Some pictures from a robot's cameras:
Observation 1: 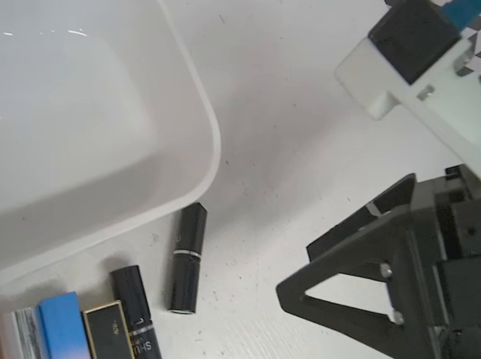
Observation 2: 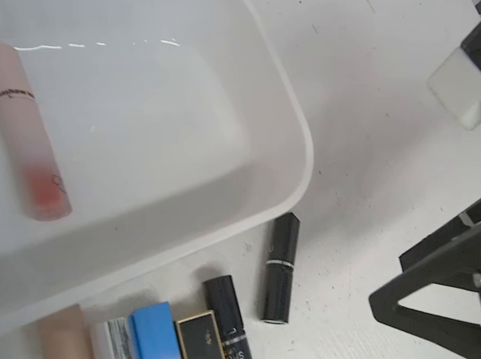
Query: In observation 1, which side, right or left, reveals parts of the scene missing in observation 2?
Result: Right.
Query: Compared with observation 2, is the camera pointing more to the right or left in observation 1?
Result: Right.
